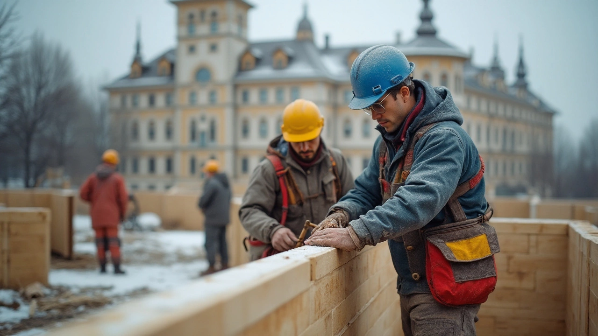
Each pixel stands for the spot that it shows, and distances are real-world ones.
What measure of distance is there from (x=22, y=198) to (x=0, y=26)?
564cm

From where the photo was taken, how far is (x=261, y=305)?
7.52ft

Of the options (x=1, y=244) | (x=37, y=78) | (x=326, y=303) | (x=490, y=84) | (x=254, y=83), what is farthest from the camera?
(x=490, y=84)

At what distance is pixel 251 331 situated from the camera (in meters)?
2.24

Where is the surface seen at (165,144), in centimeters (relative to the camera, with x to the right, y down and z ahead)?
(-1459, -253, 6550)

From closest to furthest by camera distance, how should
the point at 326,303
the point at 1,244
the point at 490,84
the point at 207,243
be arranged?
the point at 326,303
the point at 1,244
the point at 207,243
the point at 490,84

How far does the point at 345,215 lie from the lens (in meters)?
3.71

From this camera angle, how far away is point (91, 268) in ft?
39.5

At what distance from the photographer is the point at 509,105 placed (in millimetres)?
75312

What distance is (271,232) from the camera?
460 centimetres

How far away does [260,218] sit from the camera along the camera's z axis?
4.71 metres

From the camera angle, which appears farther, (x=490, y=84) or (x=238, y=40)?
(x=490, y=84)

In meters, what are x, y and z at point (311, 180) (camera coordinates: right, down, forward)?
(0.11, 0.10, 4.97)

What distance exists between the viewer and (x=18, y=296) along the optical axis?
8578 millimetres

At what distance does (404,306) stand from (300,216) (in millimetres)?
1494

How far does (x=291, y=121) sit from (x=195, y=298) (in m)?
3.10

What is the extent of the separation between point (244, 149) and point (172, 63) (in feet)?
45.2

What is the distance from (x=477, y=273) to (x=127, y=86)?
6733 centimetres

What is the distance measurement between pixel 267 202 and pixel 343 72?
57.8m

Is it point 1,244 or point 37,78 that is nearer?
point 1,244

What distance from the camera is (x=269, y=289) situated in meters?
2.37

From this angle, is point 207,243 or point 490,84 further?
point 490,84

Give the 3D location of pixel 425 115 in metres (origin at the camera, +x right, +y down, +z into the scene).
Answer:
(0.71, -0.30, 3.37)
